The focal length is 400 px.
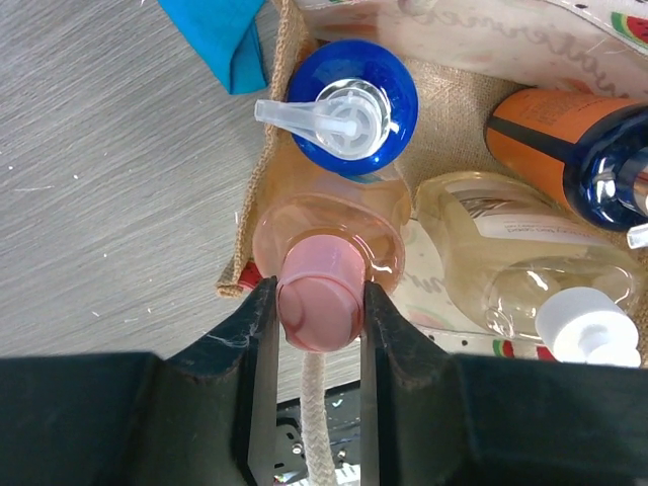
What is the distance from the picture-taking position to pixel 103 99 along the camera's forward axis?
301 millimetres

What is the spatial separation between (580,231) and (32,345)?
49.6cm

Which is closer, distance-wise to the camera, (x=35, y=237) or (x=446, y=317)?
(x=446, y=317)

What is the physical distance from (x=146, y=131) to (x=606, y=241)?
1.025 feet

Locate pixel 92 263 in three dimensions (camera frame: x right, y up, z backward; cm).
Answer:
(-21.4, -1.8, -36.4)

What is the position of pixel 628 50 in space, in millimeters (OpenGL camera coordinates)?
(126, 80, -162)

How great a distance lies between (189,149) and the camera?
313 mm

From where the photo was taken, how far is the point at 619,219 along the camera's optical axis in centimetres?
17.2

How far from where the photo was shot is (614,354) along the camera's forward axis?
144 millimetres

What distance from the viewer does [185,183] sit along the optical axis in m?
0.325

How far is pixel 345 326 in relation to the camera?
9.9cm

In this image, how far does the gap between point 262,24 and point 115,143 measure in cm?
14.9

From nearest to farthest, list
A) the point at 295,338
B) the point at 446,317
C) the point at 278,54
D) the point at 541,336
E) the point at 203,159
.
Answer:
the point at 295,338 → the point at 278,54 → the point at 541,336 → the point at 446,317 → the point at 203,159

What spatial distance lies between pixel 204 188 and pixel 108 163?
0.263 feet

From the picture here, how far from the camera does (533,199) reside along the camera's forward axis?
24.2 cm

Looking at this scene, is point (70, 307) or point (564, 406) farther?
point (70, 307)

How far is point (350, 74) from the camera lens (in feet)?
0.509

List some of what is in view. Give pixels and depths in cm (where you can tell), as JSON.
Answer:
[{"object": "white cap", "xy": [585, 324], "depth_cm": 14.7}, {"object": "blue-white pump cap", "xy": [349, 106], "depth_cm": 12.5}, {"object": "dark cap", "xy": [604, 180], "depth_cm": 16.6}, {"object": "clear pink bottle", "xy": [334, 228]}]
